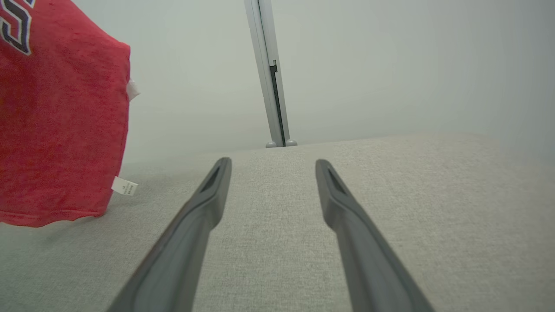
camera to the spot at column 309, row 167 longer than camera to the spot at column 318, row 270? Yes
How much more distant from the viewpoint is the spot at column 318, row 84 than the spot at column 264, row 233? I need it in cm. 38.8
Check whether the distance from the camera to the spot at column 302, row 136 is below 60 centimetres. No
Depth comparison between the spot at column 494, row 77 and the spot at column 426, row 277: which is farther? spot at column 494, row 77
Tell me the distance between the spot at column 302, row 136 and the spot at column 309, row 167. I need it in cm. 38.5
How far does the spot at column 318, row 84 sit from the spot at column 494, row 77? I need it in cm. 47.0
